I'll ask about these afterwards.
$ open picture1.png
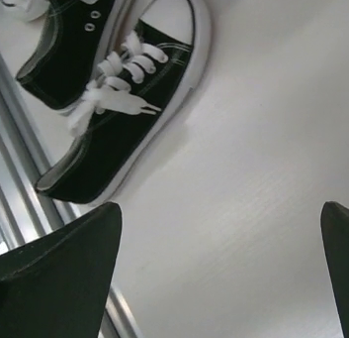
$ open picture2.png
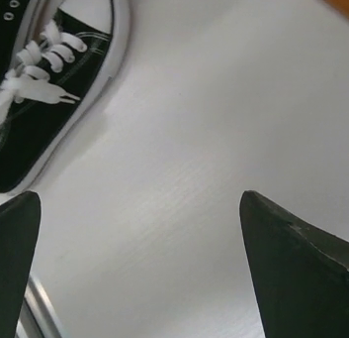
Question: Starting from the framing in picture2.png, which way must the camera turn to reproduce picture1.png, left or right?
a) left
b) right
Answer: a) left

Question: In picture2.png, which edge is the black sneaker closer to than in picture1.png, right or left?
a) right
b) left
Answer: b) left

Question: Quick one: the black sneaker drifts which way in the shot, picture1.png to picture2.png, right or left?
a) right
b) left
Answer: b) left

